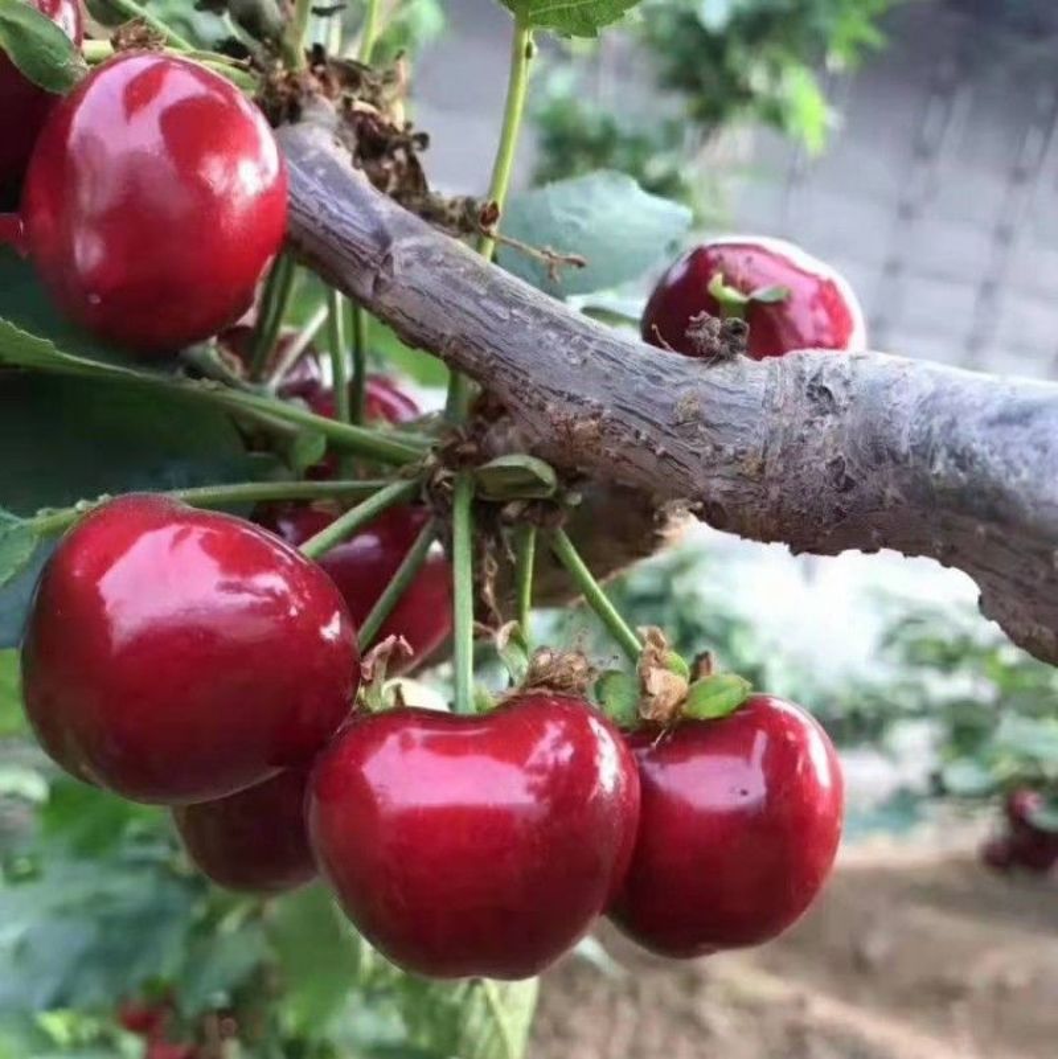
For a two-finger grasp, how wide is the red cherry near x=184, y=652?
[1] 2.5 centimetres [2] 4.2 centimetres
1
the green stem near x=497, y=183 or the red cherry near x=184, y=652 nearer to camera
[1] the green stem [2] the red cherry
2
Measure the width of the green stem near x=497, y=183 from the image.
0.2 centimetres
